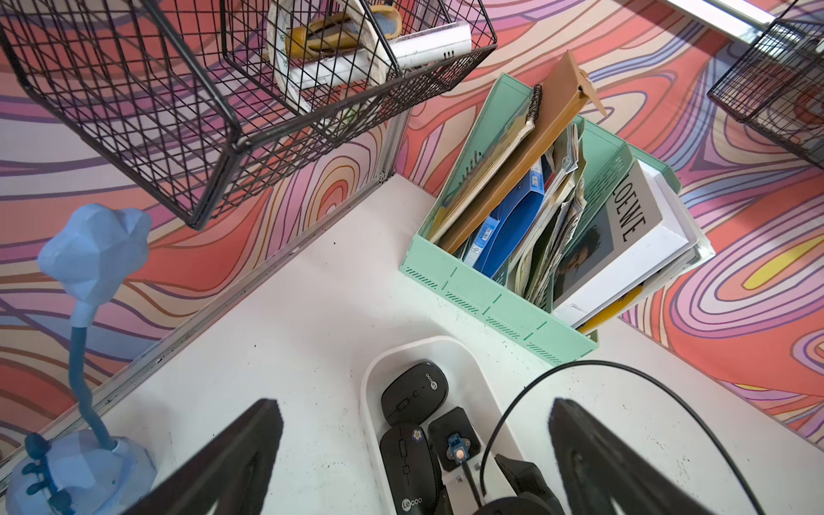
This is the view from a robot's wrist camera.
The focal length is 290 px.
The lateral shift required before the jaws line up with the blue lamp at (89, 249) is 16 cm to the left.
The forward offset of the blue lamp at (89, 249) from the gripper's fingertips along the tool axis is 7 cm.
